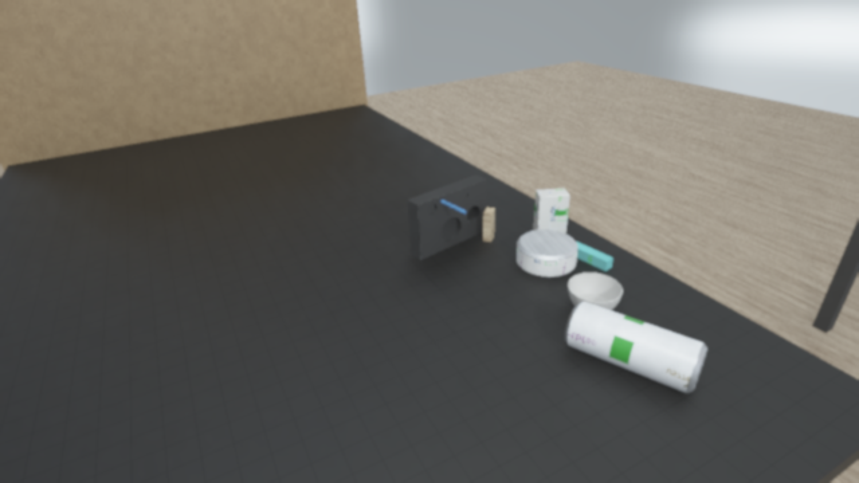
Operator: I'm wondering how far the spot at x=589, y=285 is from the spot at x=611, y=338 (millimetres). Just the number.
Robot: 143
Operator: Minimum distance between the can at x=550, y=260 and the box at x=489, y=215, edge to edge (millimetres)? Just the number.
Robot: 56
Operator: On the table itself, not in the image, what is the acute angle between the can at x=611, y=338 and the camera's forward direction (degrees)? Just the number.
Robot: 51
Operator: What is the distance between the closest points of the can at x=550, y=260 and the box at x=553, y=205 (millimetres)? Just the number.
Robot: 24
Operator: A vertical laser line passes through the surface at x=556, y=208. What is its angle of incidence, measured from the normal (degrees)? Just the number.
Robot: 90
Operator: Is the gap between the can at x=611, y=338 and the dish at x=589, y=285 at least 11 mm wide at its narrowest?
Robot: yes
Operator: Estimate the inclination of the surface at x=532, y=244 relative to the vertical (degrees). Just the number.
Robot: 89
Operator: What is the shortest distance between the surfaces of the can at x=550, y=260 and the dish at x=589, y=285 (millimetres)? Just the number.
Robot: 38
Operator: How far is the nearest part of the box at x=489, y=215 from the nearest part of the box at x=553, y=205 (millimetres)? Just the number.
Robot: 65
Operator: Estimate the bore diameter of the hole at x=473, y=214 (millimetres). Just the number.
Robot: 28
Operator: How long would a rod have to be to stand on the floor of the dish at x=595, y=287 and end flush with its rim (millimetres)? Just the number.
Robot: 27
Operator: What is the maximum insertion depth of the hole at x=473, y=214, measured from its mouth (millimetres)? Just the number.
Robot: 15
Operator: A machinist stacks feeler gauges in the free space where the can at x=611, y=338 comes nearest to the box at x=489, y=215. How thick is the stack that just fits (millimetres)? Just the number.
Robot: 233
